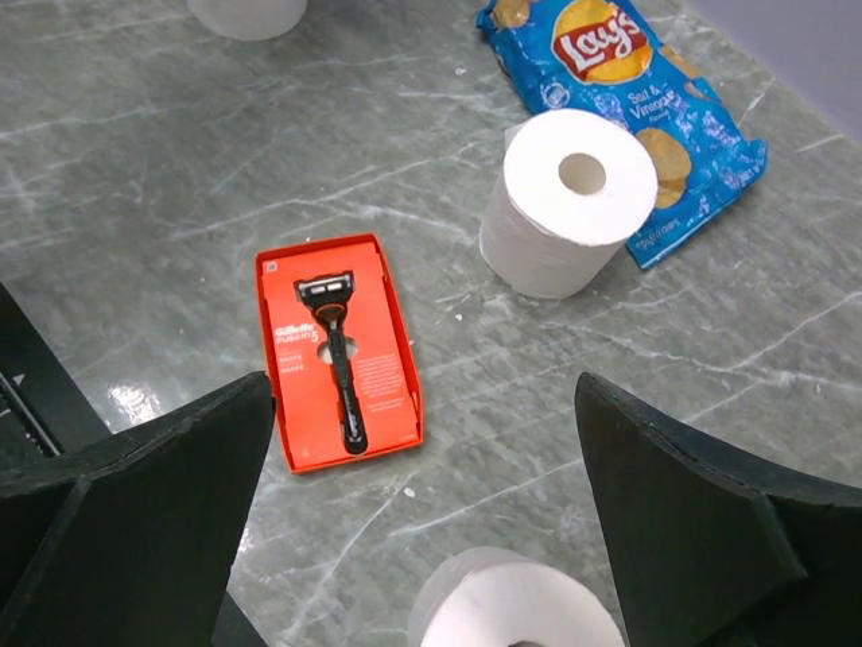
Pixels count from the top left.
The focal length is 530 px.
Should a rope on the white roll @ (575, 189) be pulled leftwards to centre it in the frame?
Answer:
yes
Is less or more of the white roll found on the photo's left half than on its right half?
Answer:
less
